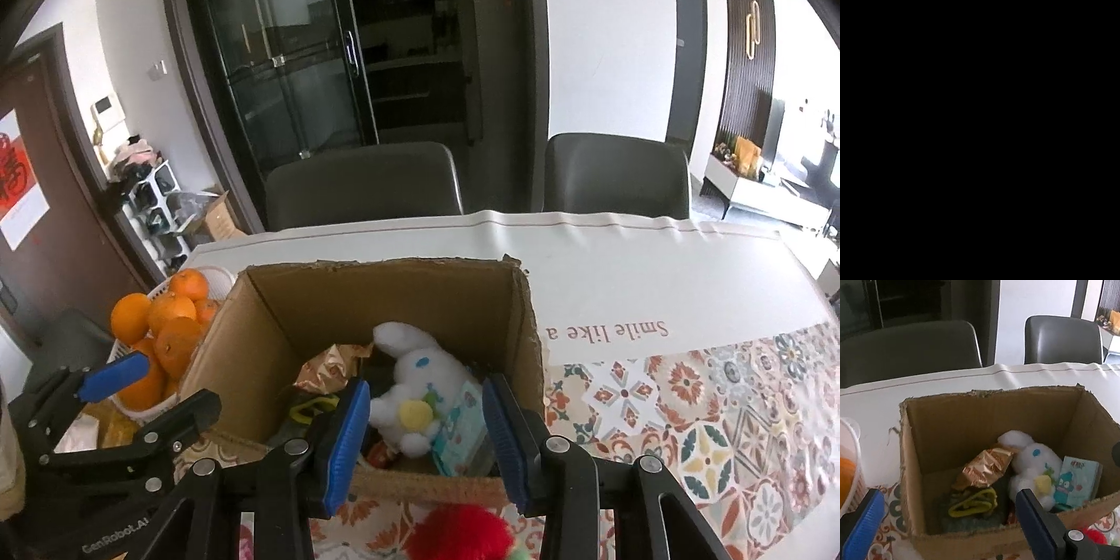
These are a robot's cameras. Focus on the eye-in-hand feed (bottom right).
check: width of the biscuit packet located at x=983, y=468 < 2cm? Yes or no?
No

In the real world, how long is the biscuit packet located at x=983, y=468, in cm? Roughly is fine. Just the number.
8

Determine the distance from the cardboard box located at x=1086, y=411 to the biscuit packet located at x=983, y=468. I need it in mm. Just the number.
159

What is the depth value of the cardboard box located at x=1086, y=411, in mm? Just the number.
246

